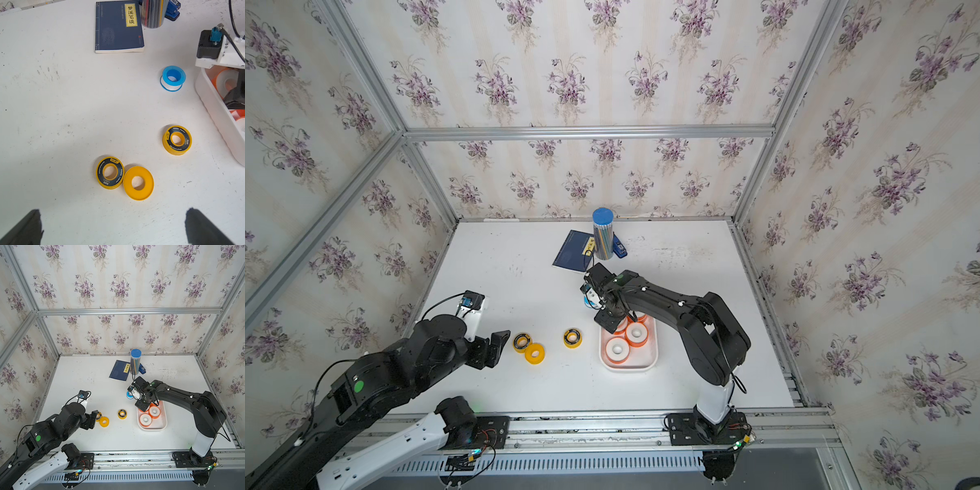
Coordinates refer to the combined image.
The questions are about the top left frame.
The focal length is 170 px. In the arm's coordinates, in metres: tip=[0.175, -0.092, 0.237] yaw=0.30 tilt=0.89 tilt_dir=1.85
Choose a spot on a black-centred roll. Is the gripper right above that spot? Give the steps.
Black-centred roll: pixel (110, 172)
Going straight down, the gripper lands at: (117, 207)
Error right in the image ≈ -0.014 m
Error up in the image ≈ 0.057 m
Image right, in the arm's axes = (cos(yaw), sin(yaw)) = (cos(0.30), sin(0.30)) = (0.955, 0.296)
Image up, in the arm's axes = (-sin(yaw), cos(yaw)) = (-0.296, 0.955)
Move = error right * image right + error up * image up = -0.014 * (0.955, 0.296) + 0.057 * (-0.296, 0.955) = (-0.030, 0.050) m
New position = tip + move = (0.175, -0.092) + (-0.030, 0.050) = (0.145, -0.042) m
Distance to move = sqrt((-0.030)^2 + 0.050^2) = 0.058 m
Lined up (within 0.02 m)? 0.058 >= 0.02, so no
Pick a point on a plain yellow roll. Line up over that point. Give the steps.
Plain yellow roll: pixel (138, 183)
Going straight down, the gripper lands at: (117, 207)
Error right in the image ≈ 0.039 m
Error up in the image ≈ 0.039 m
Image right, in the arm's axes = (cos(yaw), sin(yaw)) = (cos(0.30), sin(0.30)) = (0.955, 0.296)
Image up, in the arm's axes = (-sin(yaw), cos(yaw)) = (-0.296, 0.955)
Move = error right * image right + error up * image up = 0.039 * (0.955, 0.296) + 0.039 * (-0.296, 0.955) = (0.026, 0.049) m
New position = tip + move = (0.175, -0.092) + (0.026, 0.049) = (0.201, -0.043) m
Distance to move = sqrt(0.026^2 + 0.049^2) = 0.055 m
Lined up to begin with (within 0.02 m)? 0.055 >= 0.02, so no
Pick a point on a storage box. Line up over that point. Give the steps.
Storage box: pixel (218, 121)
Going straight down, the gripper lands at: (117, 207)
Error right in the image ≈ 0.207 m
Error up in the image ≈ 0.149 m
Image right, in the arm's axes = (cos(yaw), sin(yaw)) = (cos(0.30), sin(0.30)) = (0.955, 0.296)
Image up, in the arm's axes = (-sin(yaw), cos(yaw)) = (-0.296, 0.955)
Move = error right * image right + error up * image up = 0.207 * (0.955, 0.296) + 0.149 * (-0.296, 0.955) = (0.154, 0.204) m
New position = tip + move = (0.175, -0.092) + (0.154, 0.204) = (0.329, 0.112) m
Distance to move = sqrt(0.154^2 + 0.204^2) = 0.256 m
Lined up to begin with (within 0.02 m)? 0.256 >= 0.02, so no
